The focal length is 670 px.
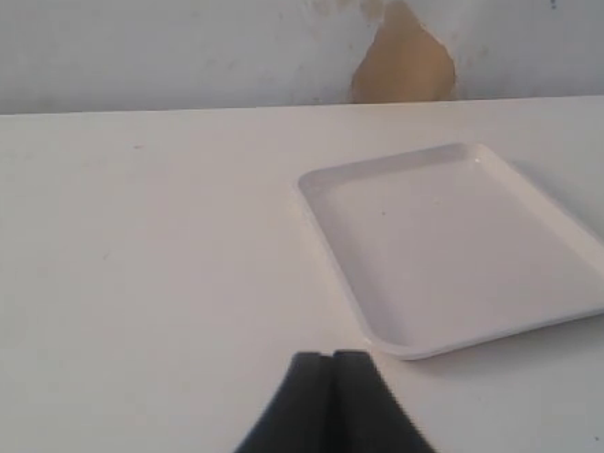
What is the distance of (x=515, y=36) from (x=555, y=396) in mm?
457

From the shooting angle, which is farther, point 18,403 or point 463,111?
point 463,111

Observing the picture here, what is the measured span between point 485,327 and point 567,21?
43.5 centimetres

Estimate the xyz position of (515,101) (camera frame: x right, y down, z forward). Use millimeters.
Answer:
(229, -134, 716)

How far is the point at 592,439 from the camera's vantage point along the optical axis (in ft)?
1.10

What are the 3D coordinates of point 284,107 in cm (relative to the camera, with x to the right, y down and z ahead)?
(-2.0, -13.2, 74.5)

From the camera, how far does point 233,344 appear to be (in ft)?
1.36

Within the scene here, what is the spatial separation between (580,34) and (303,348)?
49.3cm

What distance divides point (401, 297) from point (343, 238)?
0.269 feet

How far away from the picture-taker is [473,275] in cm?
45.7

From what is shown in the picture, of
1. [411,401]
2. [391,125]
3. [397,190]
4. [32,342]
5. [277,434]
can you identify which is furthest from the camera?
[391,125]

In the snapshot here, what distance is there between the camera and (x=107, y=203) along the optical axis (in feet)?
1.90

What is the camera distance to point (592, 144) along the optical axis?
0.62 m

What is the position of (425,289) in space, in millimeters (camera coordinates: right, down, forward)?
(82, 42, 448)

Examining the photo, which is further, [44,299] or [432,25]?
[432,25]

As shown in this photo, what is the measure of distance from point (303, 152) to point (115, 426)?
1.121ft

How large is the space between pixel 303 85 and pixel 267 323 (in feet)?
1.24

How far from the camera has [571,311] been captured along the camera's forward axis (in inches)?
15.84

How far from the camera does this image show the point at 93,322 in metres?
0.44

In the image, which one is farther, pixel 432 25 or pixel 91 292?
pixel 432 25

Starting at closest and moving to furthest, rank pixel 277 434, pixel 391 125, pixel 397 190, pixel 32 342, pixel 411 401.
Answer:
pixel 277 434 → pixel 411 401 → pixel 32 342 → pixel 397 190 → pixel 391 125

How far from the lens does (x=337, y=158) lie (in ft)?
2.06

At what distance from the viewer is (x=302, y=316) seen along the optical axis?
0.43m
